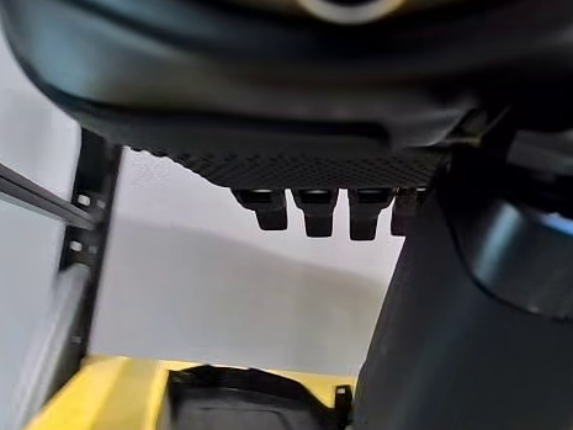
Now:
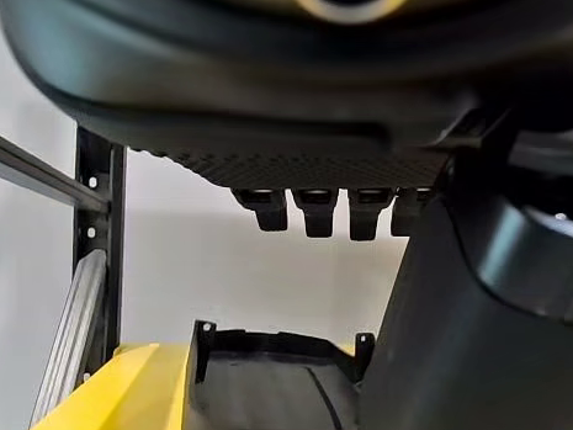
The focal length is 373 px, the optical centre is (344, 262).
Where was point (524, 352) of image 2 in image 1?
on the gripper
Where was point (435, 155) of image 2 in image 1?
on the gripper
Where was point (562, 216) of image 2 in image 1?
on the gripper
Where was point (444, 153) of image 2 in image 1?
on the gripper
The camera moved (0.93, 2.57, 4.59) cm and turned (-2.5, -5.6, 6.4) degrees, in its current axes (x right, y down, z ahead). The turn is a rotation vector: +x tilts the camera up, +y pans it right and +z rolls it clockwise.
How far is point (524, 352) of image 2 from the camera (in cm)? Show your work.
Match in image 1: it moves with the camera, so can't triangulate
Estimated depth ≈ 6.2 cm
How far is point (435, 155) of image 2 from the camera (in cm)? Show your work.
Match in image 1: it moves with the camera, so can't triangulate
Estimated depth ≈ 7.1 cm
